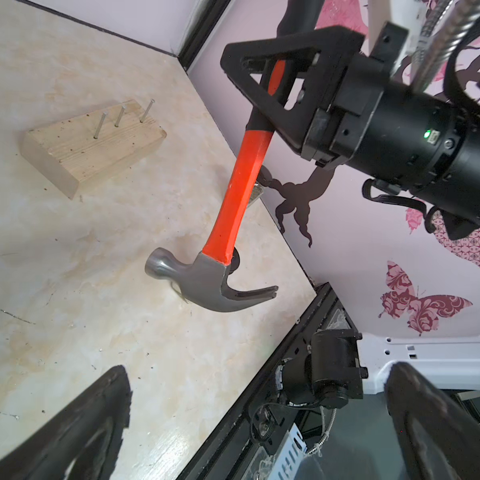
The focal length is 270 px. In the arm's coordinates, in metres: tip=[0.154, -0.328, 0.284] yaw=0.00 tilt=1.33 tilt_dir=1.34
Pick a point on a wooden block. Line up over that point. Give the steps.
Wooden block: pixel (78, 161)
Where the gripper would land: (52, 456)
Error right in the picture ~ -0.111 m, after correcting for the viewing angle (in raw pixels, the point is right of the landing spot)
Error up in the picture ~ 0.273 m
Picture right, in the arm's axes = (cos(yaw), sin(yaw)) = (cos(0.00), sin(0.00)) = (1.000, 0.000)
Picture up, in the arm's axes = (-sin(yaw), cos(yaw)) = (0.000, 1.000)
Move = error right * picture right + error up * picture up = -0.111 * (1.000, 0.000) + 0.273 * (0.000, 1.000) = (-0.111, 0.273) m
New position = tip + move = (0.154, -0.328) + (-0.111, 0.273) = (0.043, -0.055) m
Distance to move = sqrt((-0.111)**2 + 0.273**2) = 0.295 m
Lined up before moving (within 0.02 m)? 0.295 >= 0.02, so no
